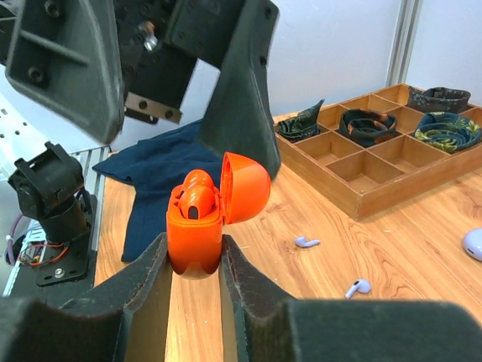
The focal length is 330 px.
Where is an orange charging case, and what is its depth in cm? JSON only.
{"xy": [195, 239], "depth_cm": 11.1}
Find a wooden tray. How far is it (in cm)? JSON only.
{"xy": [365, 181], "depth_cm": 53.4}
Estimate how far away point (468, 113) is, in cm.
58.1
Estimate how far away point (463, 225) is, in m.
0.44
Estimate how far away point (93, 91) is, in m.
0.12
